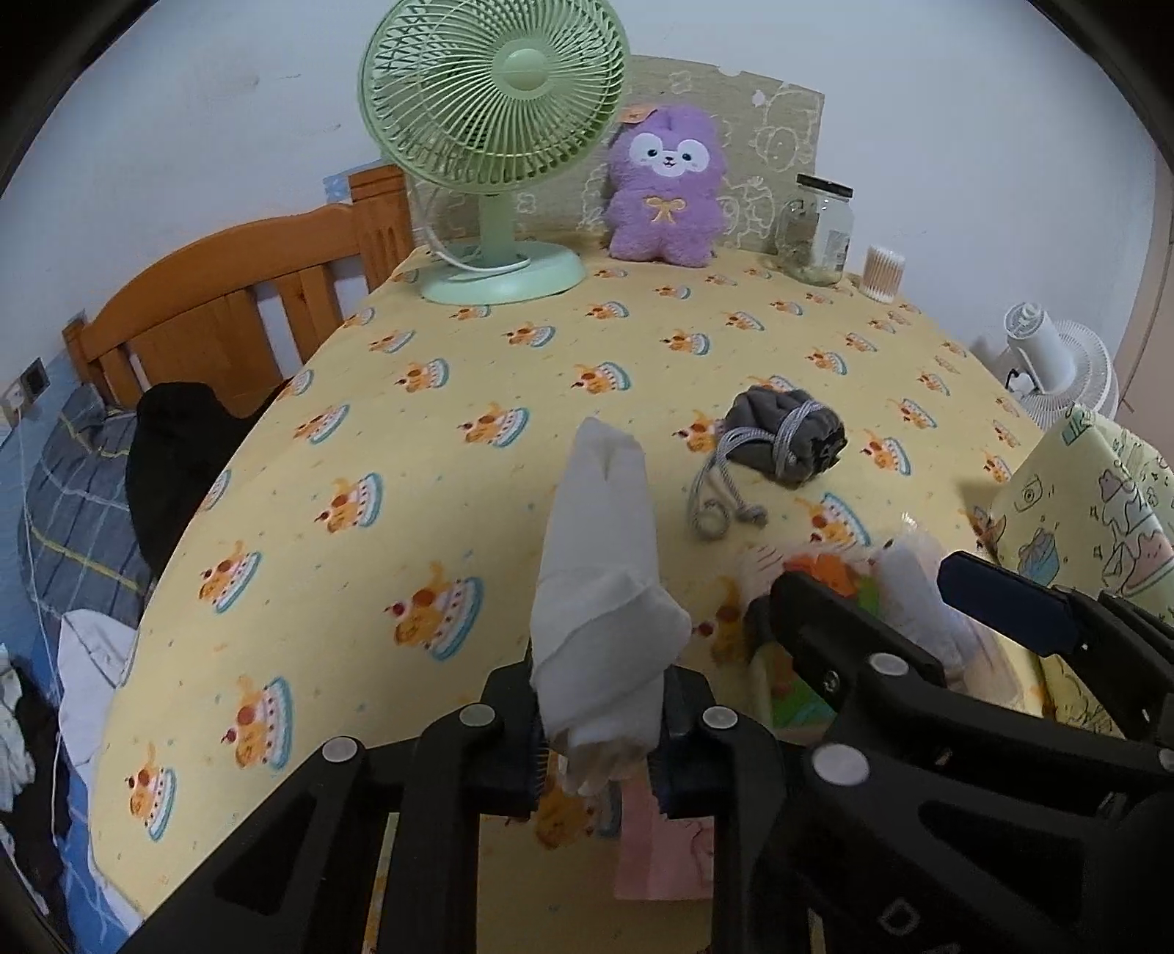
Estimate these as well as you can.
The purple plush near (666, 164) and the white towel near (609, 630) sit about 52 cm from each other.
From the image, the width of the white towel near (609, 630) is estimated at 3 cm.
